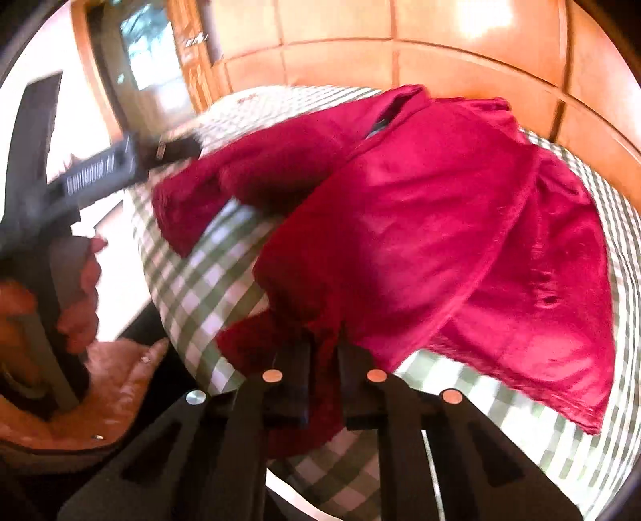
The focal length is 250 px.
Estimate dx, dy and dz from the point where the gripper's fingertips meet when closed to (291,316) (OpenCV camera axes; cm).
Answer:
(-1.7, -0.9, 0.5)

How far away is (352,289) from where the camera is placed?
0.128 metres

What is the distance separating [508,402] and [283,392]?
0.128 metres

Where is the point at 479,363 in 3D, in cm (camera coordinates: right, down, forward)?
(8.7, 5.3, 10.7)

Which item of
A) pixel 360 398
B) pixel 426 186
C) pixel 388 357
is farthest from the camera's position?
pixel 426 186

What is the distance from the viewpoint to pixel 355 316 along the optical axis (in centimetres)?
12.1

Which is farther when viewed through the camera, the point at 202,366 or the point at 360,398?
the point at 202,366

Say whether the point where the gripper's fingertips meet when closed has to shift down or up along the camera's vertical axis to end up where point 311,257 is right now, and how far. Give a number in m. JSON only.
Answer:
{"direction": "up", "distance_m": 0.042}

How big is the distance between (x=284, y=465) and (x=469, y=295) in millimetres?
142

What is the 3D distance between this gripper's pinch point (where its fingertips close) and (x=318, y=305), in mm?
18

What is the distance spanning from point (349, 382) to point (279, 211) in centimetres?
15.9

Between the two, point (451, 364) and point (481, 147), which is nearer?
point (451, 364)

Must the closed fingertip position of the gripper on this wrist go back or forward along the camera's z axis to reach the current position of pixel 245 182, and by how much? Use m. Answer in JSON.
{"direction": "forward", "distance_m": 0.050}

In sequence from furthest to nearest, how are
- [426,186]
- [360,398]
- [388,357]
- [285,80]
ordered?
[285,80]
[426,186]
[388,357]
[360,398]

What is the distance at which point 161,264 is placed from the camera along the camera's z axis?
0.207m

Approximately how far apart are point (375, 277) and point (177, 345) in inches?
6.43

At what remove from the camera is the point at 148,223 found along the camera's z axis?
0.244 metres

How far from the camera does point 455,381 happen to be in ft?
0.353

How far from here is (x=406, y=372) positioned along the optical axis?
11.7 centimetres

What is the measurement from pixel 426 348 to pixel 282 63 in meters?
0.778

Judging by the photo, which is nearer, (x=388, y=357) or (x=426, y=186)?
(x=388, y=357)

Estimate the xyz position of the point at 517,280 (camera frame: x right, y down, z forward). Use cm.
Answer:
(12.2, 0.8, 11.6)

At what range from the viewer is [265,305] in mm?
161

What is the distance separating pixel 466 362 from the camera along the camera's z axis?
0.111 meters

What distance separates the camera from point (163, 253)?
0.213m

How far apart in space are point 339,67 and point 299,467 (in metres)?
0.717

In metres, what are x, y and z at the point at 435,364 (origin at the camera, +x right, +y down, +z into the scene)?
(0.063, 0.053, 0.116)
